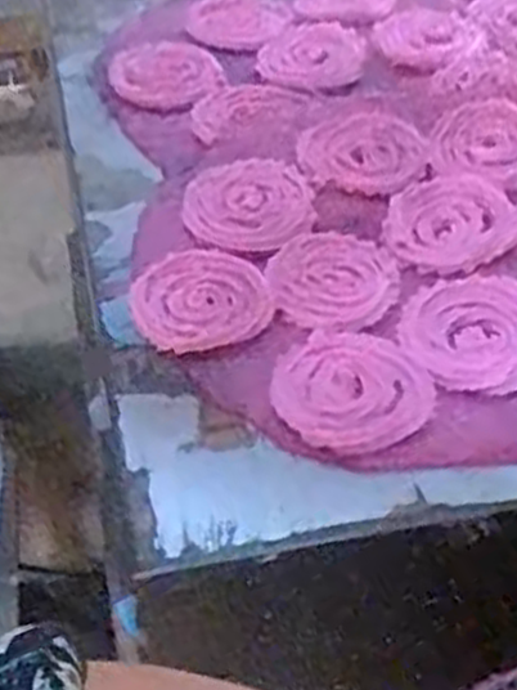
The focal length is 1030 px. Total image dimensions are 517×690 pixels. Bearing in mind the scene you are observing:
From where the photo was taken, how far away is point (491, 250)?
2.055 feet

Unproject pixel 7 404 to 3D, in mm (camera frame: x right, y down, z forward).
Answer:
(-313, 75, 1282)

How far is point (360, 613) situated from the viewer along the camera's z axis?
51.0cm

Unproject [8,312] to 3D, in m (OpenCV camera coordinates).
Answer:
(-0.296, -0.037, 1.232)

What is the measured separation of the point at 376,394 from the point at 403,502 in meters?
0.069

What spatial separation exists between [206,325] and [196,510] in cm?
12.7

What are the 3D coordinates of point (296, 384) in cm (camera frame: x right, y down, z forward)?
(2.0, 2.1, 55.3)

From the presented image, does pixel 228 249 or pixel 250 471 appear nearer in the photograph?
pixel 250 471

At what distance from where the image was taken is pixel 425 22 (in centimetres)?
82.0

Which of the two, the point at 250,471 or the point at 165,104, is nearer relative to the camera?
the point at 250,471

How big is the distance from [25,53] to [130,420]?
0.717 m

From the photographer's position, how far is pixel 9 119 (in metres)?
1.153

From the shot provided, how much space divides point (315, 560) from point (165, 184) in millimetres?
306

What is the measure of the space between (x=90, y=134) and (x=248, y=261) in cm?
18.5

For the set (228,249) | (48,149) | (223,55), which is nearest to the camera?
(228,249)

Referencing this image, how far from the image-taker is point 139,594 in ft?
1.557

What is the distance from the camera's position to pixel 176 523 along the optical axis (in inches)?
19.30

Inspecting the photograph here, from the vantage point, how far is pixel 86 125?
74.8 cm

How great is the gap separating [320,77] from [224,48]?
0.090 m

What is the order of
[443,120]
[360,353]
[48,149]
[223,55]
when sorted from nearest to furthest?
[360,353], [443,120], [223,55], [48,149]

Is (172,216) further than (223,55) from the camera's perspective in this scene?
No

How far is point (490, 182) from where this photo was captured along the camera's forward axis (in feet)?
2.206

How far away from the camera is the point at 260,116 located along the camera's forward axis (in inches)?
29.06
